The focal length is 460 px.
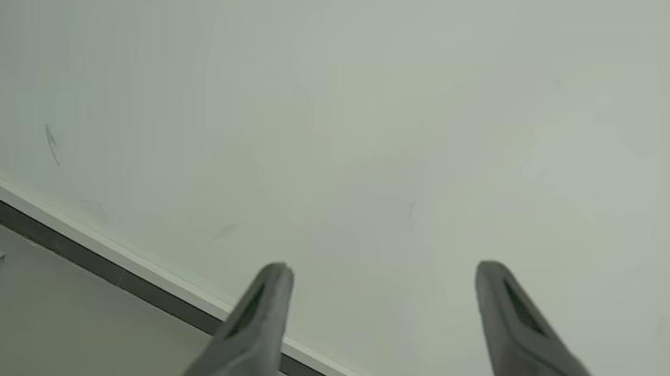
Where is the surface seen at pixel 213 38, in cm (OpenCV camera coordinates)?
(-14.6, -18.0, 58.2)

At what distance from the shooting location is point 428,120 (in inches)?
22.74

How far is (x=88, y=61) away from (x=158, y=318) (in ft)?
1.26

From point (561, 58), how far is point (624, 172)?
17.3 cm

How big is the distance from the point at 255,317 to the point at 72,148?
0.68 meters

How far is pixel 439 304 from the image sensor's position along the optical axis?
672mm

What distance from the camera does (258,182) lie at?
0.64 m

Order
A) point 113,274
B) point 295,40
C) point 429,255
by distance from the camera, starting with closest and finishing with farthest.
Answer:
point 295,40, point 429,255, point 113,274

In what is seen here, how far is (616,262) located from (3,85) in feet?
2.88

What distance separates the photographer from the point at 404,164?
60.2cm

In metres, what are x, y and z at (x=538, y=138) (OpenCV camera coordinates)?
(0.258, -0.063, 0.564)

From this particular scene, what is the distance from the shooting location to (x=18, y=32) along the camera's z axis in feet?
2.02

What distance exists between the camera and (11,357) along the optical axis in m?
0.56

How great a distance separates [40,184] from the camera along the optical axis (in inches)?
27.24

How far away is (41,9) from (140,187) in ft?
0.80

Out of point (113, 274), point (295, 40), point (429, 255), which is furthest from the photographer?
point (113, 274)

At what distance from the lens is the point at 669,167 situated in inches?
21.64

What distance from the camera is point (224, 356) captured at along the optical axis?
78 mm

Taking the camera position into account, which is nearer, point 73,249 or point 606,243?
point 606,243

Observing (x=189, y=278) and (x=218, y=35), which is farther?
(x=189, y=278)

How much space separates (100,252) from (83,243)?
2.8 centimetres

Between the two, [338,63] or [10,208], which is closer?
[338,63]

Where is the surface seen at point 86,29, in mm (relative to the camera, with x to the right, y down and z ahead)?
(-306, -195, 601)
